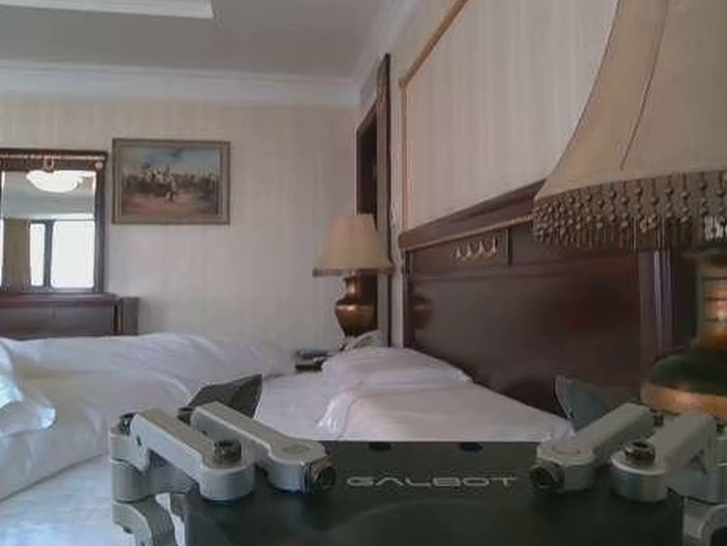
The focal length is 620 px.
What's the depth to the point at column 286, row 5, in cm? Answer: Roughly 335.7cm from the viewpoint.
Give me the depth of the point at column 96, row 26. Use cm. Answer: 359.2cm, roughly.
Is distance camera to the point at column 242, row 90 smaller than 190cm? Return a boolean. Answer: false
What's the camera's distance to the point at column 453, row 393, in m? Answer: It's roughly 1.511m from the lens.
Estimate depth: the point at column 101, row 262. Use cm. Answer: The depth is 423.2cm.
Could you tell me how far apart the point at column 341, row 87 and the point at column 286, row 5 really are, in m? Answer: About 1.227m apart.
